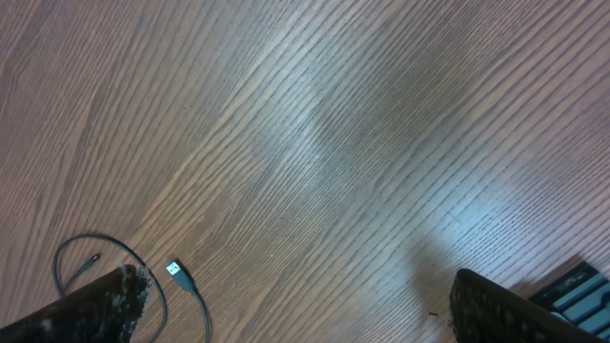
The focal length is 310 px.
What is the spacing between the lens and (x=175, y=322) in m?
0.398

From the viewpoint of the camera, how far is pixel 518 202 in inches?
11.70

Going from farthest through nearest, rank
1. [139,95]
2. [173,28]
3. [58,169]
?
[58,169], [139,95], [173,28]

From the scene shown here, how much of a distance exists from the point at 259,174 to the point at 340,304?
0.176 m

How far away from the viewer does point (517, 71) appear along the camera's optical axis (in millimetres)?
269

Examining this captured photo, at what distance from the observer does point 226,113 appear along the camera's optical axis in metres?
0.318

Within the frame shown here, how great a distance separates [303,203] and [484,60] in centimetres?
21.6

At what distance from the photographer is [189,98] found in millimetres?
320

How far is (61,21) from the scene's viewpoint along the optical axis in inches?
12.58

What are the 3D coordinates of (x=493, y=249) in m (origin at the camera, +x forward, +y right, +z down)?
(0.313, 0.194, 0.080)

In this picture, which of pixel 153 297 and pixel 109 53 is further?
pixel 153 297

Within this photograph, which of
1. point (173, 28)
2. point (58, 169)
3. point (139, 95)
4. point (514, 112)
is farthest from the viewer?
point (58, 169)

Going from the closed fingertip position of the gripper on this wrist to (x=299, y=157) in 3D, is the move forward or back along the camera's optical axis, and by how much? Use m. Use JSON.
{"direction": "forward", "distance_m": 0.223}

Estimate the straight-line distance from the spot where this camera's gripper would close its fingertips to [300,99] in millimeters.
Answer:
233

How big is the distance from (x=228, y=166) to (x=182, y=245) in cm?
11.8

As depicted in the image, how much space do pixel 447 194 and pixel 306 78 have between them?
180mm

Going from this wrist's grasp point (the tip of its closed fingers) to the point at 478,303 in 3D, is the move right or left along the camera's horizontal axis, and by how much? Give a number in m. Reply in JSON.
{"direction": "right", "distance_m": 0.048}

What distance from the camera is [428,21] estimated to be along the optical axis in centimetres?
27.0

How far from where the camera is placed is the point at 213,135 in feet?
1.069

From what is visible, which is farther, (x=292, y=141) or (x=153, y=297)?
(x=153, y=297)

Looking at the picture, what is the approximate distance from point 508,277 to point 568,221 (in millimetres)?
79

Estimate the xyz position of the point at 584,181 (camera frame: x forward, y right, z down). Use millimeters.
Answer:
(284, 261, 11)

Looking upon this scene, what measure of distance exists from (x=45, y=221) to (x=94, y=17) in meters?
0.260

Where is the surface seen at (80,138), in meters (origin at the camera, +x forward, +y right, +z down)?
(0.351, -0.254, -0.036)

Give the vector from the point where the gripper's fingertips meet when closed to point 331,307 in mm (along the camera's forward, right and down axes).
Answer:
(263, 34, 124)

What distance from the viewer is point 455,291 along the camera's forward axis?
9.5 cm

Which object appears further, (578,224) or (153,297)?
(153,297)
